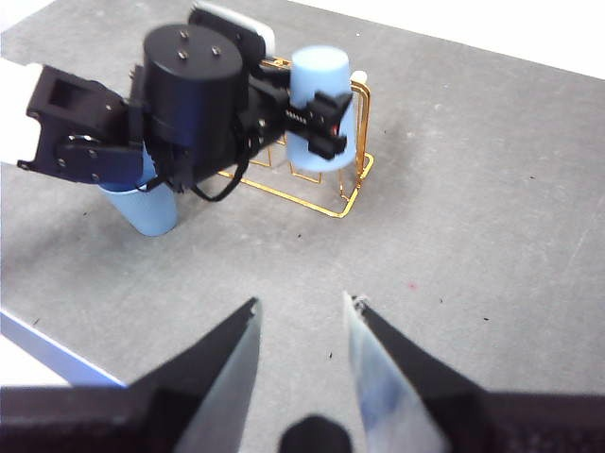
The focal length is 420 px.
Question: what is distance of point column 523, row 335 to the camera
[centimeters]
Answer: Around 48.1 centimeters.

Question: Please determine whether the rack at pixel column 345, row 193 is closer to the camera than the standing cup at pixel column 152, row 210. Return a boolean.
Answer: False

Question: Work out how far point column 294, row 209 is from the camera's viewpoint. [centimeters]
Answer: Depth: 58.6 centimeters.

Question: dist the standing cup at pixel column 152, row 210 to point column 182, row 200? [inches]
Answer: roughly 3.2 inches

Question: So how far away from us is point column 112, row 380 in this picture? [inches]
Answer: 18.1 inches.

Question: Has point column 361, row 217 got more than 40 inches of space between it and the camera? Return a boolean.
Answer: False

